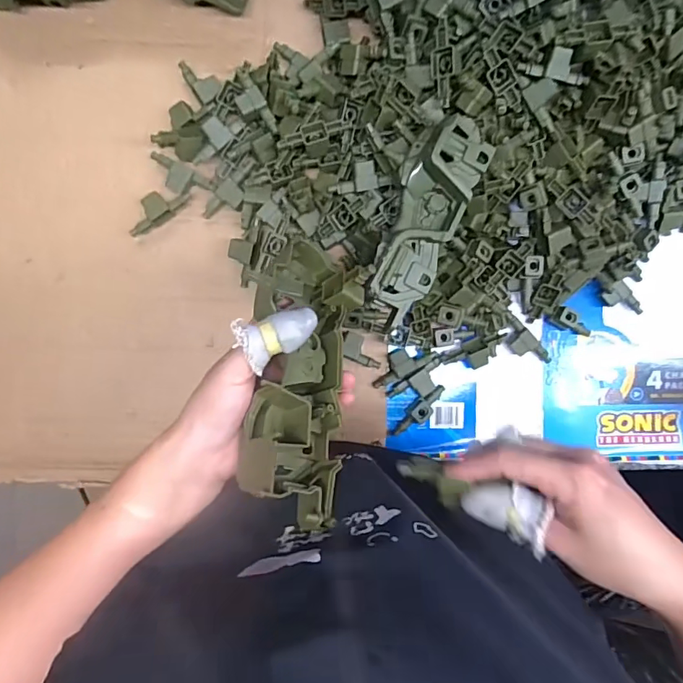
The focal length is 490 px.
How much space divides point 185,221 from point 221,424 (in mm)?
274

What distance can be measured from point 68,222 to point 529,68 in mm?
449

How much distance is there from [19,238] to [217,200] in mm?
199

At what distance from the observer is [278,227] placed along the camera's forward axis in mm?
470

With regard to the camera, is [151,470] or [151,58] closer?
[151,470]

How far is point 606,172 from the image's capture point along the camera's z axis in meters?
0.472

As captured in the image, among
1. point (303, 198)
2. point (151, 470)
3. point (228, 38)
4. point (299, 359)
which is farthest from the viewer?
point (228, 38)

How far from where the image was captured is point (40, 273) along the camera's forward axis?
0.478 meters

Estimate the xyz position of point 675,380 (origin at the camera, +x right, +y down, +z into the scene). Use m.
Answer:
(0.345, 0.040, 0.511)

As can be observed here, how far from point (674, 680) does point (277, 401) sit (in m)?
0.300

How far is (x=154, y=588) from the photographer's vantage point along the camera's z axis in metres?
0.241

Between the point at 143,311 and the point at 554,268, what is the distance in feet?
1.326

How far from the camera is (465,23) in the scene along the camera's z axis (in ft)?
1.413

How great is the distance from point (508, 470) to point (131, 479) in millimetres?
216

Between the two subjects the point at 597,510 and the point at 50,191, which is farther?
the point at 50,191

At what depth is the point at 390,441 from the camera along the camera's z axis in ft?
1.627

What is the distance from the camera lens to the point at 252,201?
471 millimetres

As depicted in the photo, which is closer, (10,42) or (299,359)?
(299,359)

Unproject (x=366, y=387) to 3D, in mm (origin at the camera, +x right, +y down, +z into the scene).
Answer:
(25, 47, 497)

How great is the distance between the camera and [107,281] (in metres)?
0.485

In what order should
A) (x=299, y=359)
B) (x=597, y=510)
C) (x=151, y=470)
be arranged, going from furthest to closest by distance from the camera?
(x=299, y=359) → (x=151, y=470) → (x=597, y=510)

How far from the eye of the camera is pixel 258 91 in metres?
0.449

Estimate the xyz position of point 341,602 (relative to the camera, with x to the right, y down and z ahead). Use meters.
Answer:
(0.000, 0.107, 0.199)
